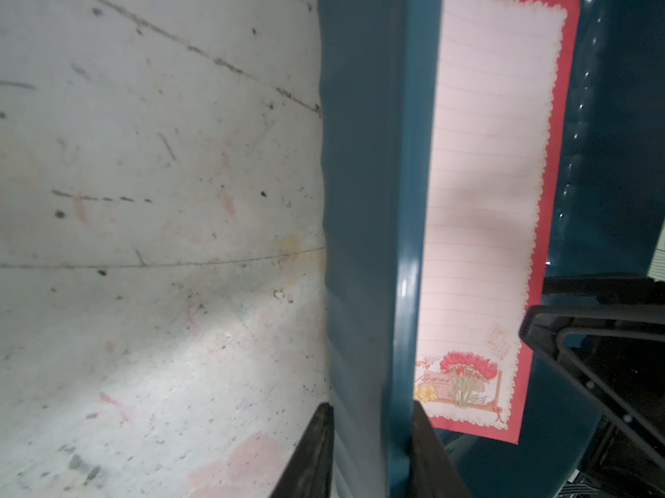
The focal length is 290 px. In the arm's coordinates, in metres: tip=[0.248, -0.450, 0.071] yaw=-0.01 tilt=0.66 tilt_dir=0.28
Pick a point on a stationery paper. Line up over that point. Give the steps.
Stationery paper: at (507, 42)
Where the gripper would land: (300, 342)
Error right in the image: about 0.100 m
Error up in the image: about 0.125 m
Image right, in the arm's axes = (cos(yaw), sin(yaw)) = (cos(-0.01), sin(-0.01)) = (1.000, -0.010)
Image up, in the arm's axes = (-sin(yaw), cos(yaw)) = (0.010, 1.000)
Move = error right * image right + error up * image up = 0.100 * (1.000, -0.010) + 0.125 * (0.010, 1.000) = (0.101, 0.124) m
Target = tip + move = (0.248, -0.450) + (0.101, 0.124) = (0.349, -0.326) m
Distance to move = sqrt(0.101^2 + 0.124^2) = 0.160 m
Lined up to begin with (within 0.02 m)? 0.160 >= 0.02, so no
